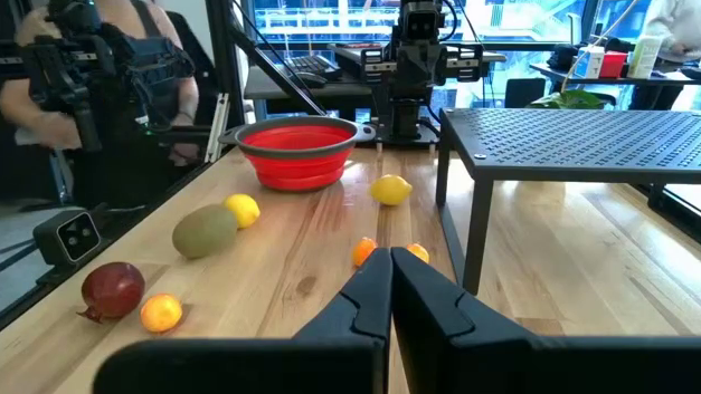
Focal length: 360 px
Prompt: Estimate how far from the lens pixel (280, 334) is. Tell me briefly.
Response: It's 12.3 inches away.

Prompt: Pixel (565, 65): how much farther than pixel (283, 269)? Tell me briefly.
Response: Approximately 84.6 inches.

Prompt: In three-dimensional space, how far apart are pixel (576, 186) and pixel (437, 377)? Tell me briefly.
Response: Approximately 24.6 inches.

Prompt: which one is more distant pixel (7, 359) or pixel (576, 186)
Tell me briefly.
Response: Pixel (576, 186) lies farther out.

